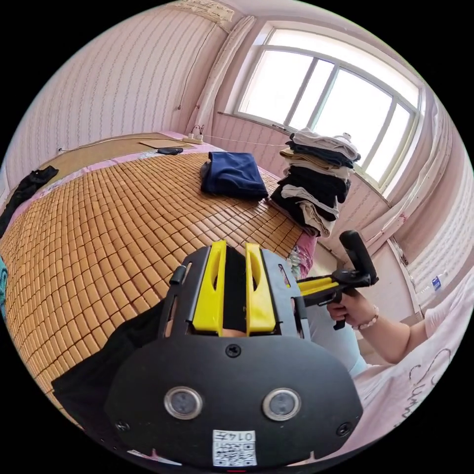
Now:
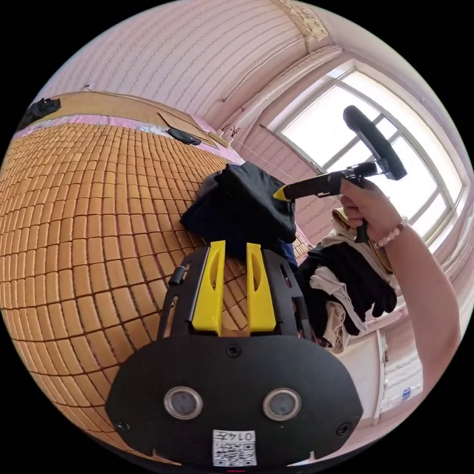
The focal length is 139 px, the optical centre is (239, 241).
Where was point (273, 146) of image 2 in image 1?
[236, 125]
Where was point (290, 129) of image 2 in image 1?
[244, 105]
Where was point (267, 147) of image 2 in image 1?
[232, 129]
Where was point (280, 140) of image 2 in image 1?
[240, 118]
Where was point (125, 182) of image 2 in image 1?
[156, 192]
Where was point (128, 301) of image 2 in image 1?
[192, 233]
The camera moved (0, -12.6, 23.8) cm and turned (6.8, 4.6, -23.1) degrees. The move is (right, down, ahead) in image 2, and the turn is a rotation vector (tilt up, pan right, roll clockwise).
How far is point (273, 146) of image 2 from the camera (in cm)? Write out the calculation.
Same point in image 1: (236, 125)
Lens distortion: too large to triangulate
Depth ≈ 162.5 cm
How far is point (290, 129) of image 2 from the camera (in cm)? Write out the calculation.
Same point in image 1: (244, 105)
Lens distortion: too large to triangulate
Depth ≈ 146.3 cm
